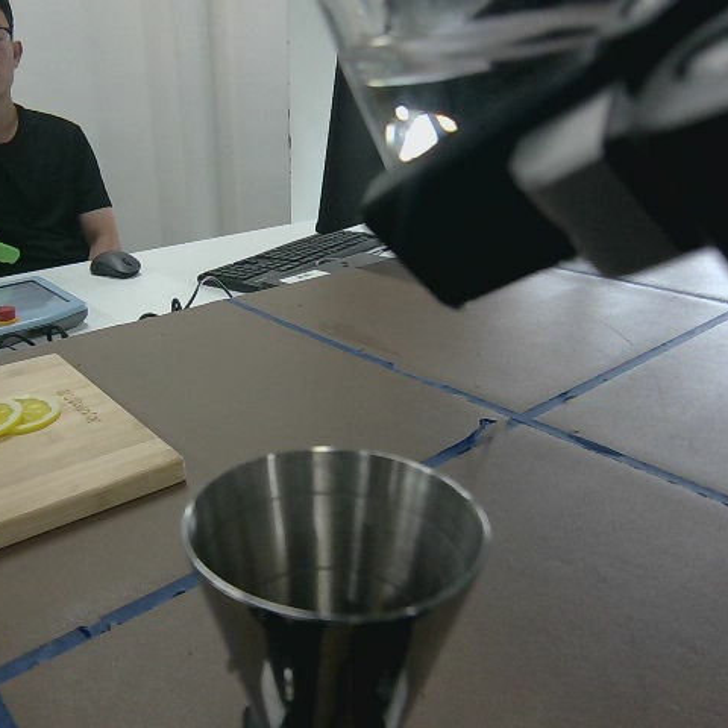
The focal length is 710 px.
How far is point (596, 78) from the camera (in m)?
0.075
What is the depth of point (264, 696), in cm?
11.0
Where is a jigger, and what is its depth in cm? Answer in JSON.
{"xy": [335, 560], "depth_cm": 14.1}
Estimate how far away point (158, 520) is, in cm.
41.8
